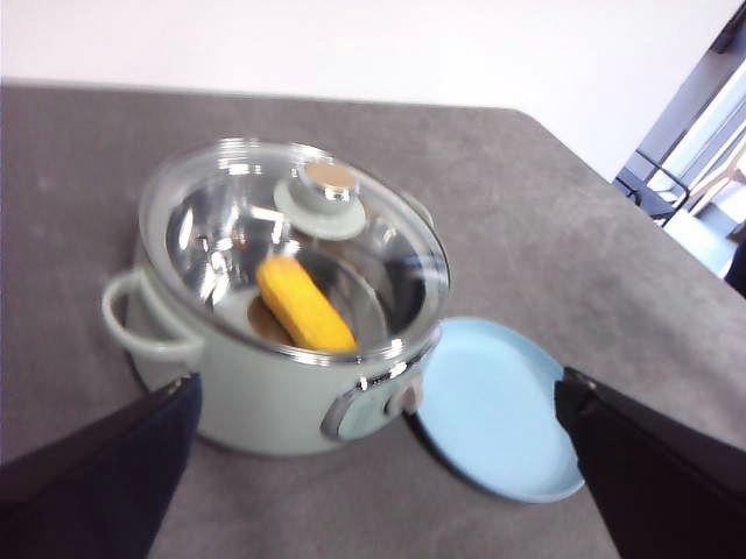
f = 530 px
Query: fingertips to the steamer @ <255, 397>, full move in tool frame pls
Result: left 83 mm, then down 122 mm, then forward 184 mm
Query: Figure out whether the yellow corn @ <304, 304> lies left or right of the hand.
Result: left
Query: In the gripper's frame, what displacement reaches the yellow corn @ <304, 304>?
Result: left 64 mm, then down 102 mm, then forward 291 mm
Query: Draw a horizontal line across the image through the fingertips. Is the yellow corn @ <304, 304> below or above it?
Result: above
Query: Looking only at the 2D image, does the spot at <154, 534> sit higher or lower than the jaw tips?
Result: lower
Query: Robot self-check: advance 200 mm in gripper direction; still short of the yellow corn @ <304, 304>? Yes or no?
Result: yes
